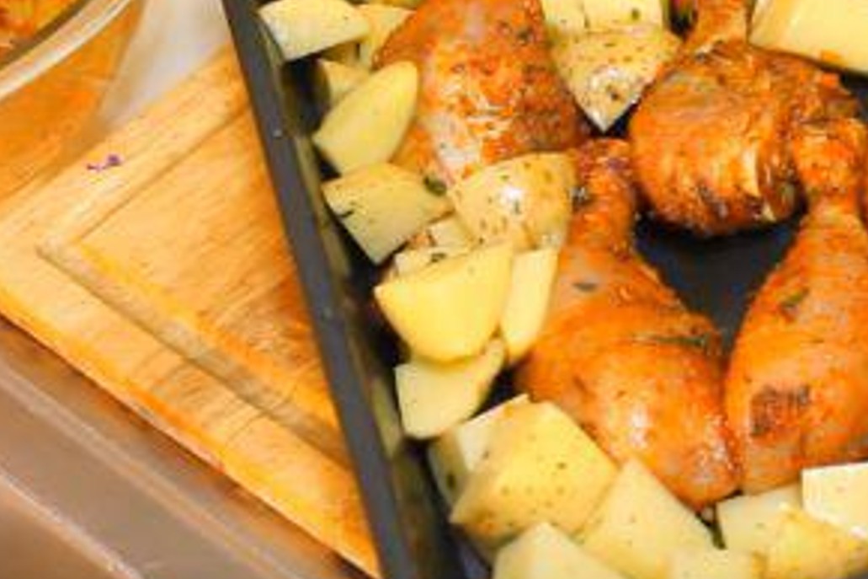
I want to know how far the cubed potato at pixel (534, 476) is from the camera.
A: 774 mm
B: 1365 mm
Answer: A
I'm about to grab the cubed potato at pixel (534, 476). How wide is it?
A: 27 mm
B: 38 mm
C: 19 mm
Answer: B
